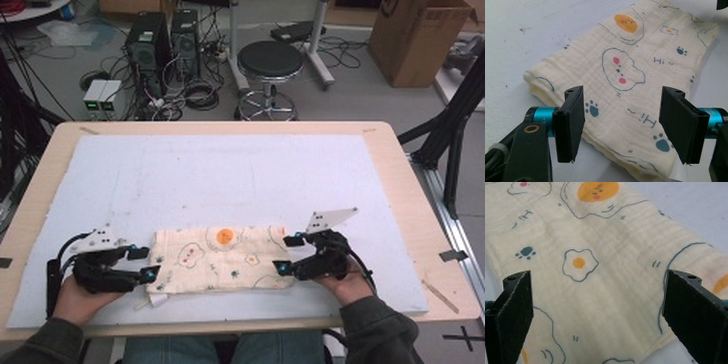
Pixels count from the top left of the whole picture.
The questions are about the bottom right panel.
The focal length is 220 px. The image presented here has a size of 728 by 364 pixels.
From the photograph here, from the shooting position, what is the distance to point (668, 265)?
0.474 feet

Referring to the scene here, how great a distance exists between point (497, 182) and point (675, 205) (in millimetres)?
203

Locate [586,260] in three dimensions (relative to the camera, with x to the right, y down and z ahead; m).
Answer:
(-0.016, -0.009, 0.169)

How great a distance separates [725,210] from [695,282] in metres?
0.13

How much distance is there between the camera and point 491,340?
0.06 metres

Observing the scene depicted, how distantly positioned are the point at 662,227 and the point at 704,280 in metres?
0.05

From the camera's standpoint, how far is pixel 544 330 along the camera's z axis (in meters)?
0.14

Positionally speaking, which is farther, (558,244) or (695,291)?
(558,244)

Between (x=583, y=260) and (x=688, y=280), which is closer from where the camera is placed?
(x=688, y=280)

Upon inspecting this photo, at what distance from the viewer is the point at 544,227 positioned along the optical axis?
19.7cm

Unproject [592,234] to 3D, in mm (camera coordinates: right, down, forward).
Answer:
(-12, -32, 182)

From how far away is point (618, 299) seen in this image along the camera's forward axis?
15.1 centimetres

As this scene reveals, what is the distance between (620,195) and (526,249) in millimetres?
91

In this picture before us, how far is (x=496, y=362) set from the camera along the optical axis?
0.207 feet

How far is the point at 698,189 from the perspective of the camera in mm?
210

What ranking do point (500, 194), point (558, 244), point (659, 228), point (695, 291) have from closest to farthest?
point (695, 291) < point (659, 228) < point (558, 244) < point (500, 194)

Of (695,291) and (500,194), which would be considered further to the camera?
(500,194)

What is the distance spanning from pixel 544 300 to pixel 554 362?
0.04 metres

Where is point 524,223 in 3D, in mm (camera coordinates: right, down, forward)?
(-78, -47, 201)

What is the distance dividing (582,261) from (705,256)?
82 mm

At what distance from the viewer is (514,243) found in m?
0.19

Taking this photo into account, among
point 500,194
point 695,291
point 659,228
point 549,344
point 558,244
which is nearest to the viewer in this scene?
point 695,291

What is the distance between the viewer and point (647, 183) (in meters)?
0.22
